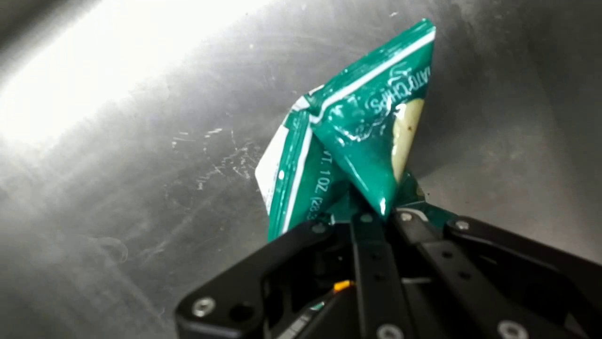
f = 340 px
[request] Work out whether the packet at (352, 132) or the sink at (188, 202) is the more distant one.
[reply] the sink
[request] How far does the camera sit from the spot at (38, 46) (centimetres)?
[reply] around 20.9 cm
[request] how much further is the spot at (136, 283) than the spot at (46, 50) from the cam
In centimetres, please.
[reply] around 5.6 cm
[request] How far off is the sink at (188, 202) from the packet at (352, 132) (centimetres)?
[reply] around 16.3 cm
